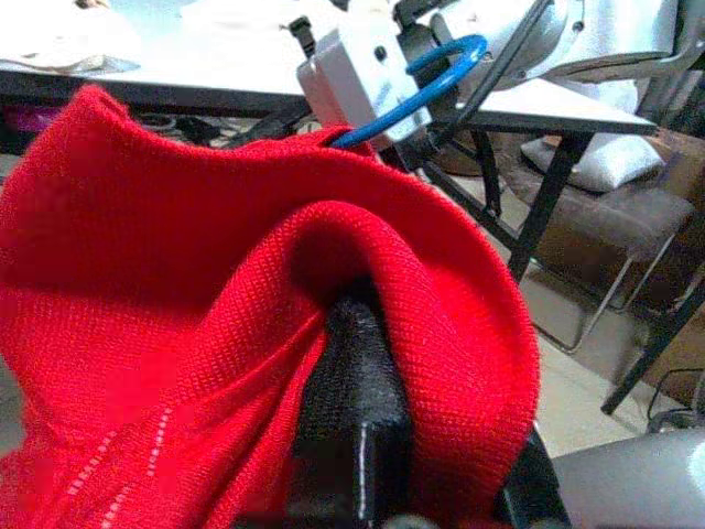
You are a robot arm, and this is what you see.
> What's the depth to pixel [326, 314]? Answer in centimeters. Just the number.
8.2
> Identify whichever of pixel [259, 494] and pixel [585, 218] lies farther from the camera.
pixel [585, 218]
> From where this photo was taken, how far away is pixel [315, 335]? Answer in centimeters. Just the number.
8.5
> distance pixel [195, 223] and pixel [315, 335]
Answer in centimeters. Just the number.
3.0
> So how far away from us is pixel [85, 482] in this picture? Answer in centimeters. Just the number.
7.2
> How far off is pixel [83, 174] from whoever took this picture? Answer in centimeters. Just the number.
6.8
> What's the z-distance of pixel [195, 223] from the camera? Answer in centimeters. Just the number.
7.6
